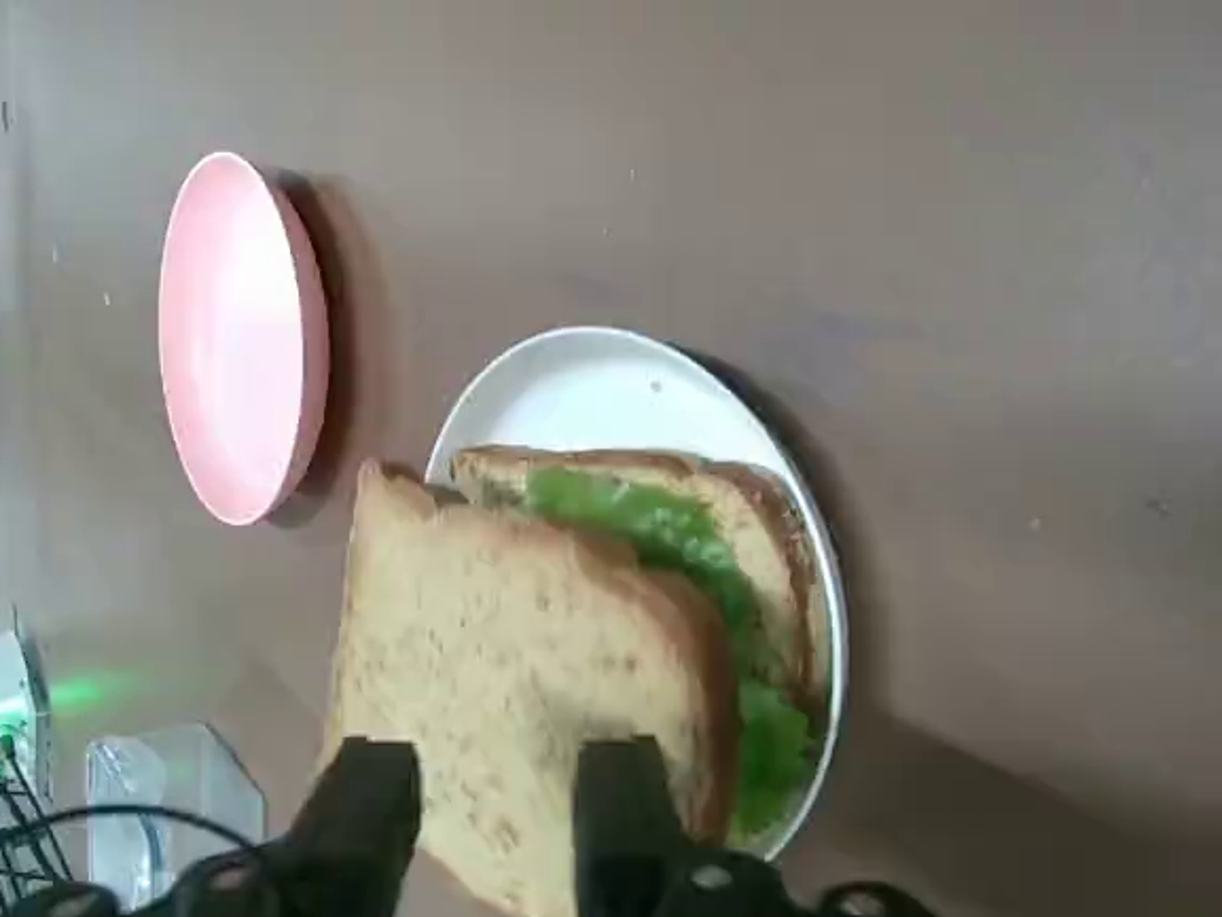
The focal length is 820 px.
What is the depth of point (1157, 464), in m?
0.167
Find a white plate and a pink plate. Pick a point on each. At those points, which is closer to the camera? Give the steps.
White plate: pixel (570, 390), depth: about 28.0 cm
Pink plate: pixel (240, 286), depth: about 47.2 cm
Compare the depths: 28.0 < 47.2
Answer: white plate
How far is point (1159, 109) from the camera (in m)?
0.161
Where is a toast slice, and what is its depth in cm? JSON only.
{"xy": [505, 636], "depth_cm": 22.6}
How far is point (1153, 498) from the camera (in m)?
0.168
